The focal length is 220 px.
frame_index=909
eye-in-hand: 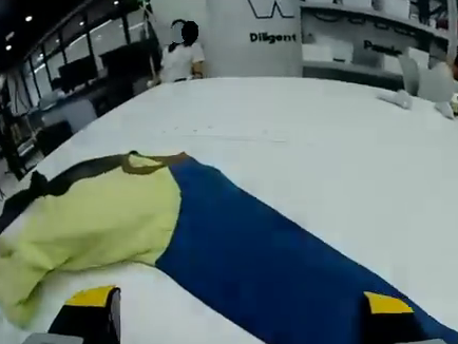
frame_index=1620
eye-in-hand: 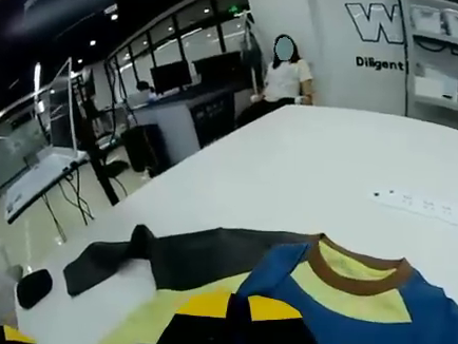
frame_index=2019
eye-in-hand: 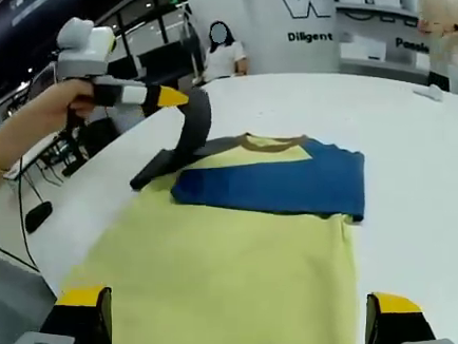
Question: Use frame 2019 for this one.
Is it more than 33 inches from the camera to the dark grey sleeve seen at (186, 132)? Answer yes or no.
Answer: no

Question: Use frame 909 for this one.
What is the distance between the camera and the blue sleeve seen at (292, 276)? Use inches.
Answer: 7.2 inches

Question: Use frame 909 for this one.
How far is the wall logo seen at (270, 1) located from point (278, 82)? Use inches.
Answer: 75.5 inches

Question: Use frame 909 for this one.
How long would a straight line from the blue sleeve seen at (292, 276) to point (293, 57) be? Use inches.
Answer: 100.4 inches

